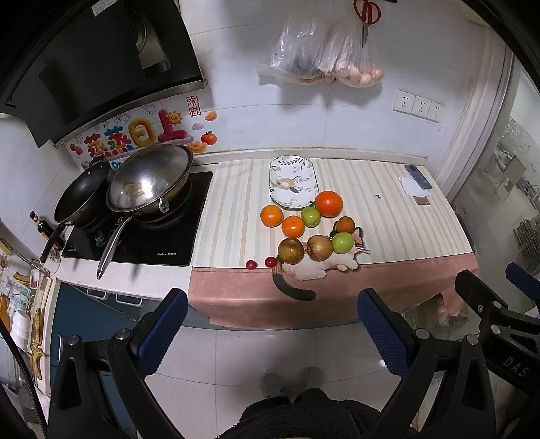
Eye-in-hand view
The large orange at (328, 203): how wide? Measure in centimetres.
8.7 cm
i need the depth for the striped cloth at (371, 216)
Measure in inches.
24.2 in
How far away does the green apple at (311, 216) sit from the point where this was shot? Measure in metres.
0.571 m
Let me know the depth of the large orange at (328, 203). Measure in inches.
22.7 in
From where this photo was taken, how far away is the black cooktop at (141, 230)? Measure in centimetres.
61.2 cm
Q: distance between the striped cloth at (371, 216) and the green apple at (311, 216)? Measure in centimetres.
21.8 cm
